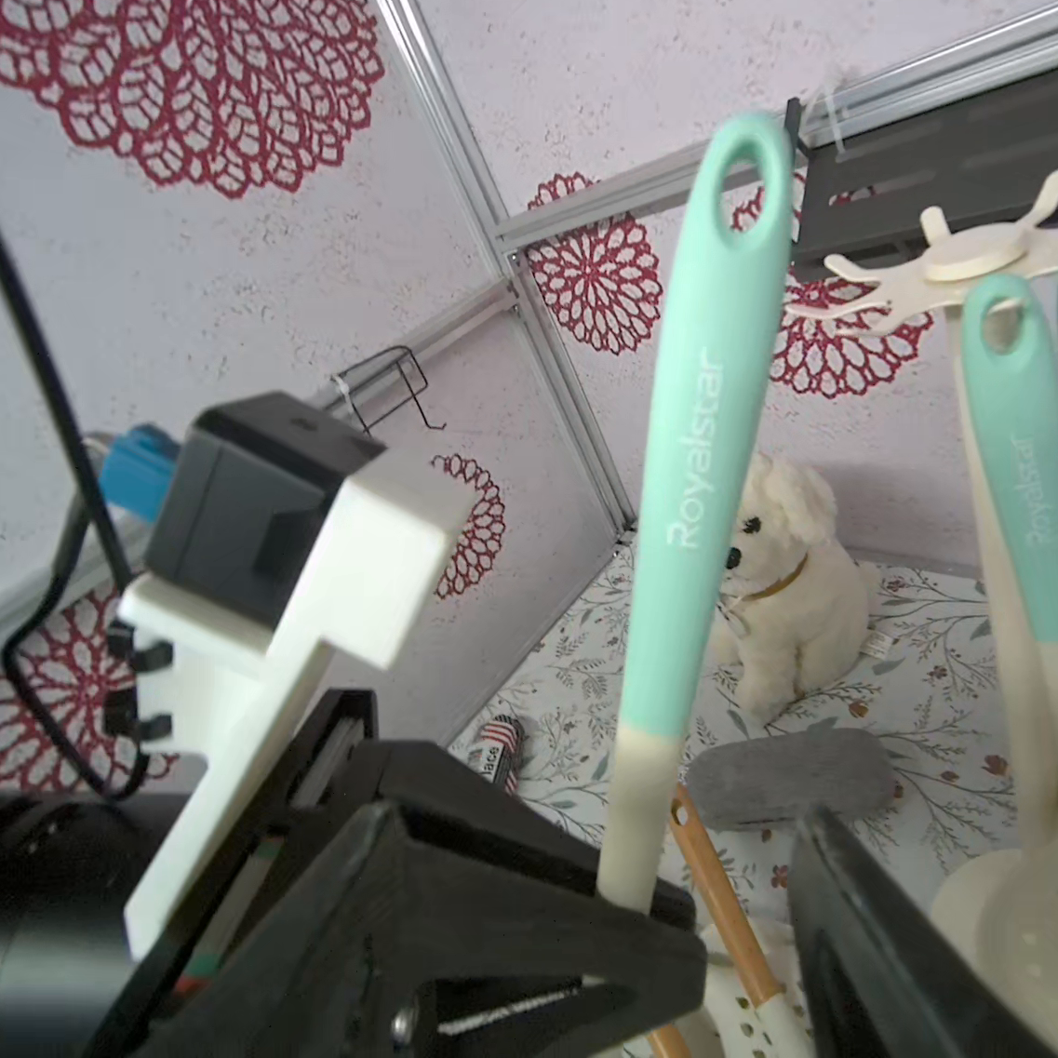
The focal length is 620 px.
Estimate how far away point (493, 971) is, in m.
0.117
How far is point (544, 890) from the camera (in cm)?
12.2
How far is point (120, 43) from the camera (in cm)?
54.1
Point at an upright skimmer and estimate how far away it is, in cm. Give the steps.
Pixel: (714, 443)
Endpoints: (642, 499), (736, 517)
Size in the image = sqrt((736 - 642)**2 + (517 - 499)**2) = 96 px
Actual size ~ 1.6 cm
Distance from the camera = focal length * actual size / size in the image = 620 * 1.6 / 96 = 10.3 cm
